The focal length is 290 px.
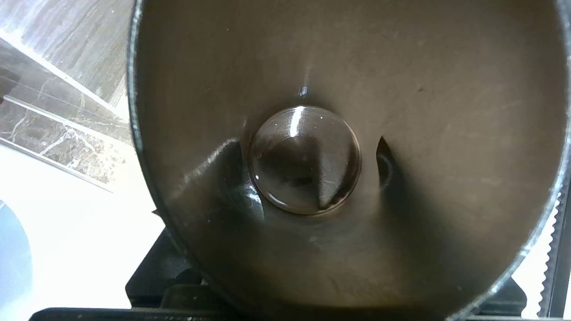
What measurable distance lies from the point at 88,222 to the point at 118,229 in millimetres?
48

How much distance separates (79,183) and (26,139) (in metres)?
0.158

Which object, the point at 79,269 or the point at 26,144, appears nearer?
the point at 79,269

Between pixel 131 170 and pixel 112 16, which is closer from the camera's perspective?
pixel 112 16

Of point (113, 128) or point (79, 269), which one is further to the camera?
point (113, 128)

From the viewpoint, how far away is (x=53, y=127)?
20.41 inches

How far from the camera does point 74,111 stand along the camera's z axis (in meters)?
0.520

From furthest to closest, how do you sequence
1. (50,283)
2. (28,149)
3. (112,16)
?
(28,149) > (50,283) > (112,16)

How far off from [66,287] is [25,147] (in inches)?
10.44

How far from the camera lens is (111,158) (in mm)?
501

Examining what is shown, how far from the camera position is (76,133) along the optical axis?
0.513 metres

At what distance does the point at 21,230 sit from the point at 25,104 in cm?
23.9

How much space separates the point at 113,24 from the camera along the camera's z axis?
16.6 centimetres

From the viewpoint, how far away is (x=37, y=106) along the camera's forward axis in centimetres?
52.8

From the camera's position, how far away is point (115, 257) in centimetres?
43.5

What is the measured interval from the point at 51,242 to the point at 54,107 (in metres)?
0.247

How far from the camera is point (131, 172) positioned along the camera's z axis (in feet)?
1.618

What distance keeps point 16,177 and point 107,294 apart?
25.0cm

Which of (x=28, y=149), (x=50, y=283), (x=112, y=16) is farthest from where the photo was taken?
(x=28, y=149)

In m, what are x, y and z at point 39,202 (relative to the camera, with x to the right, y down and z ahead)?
(-0.391, 0.058, 0.457)

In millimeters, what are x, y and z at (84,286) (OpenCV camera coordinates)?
(-296, 178, 425)

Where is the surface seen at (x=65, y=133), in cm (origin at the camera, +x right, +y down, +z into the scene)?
(-39.4, -5.9, 51.5)

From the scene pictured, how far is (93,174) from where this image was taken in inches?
19.44
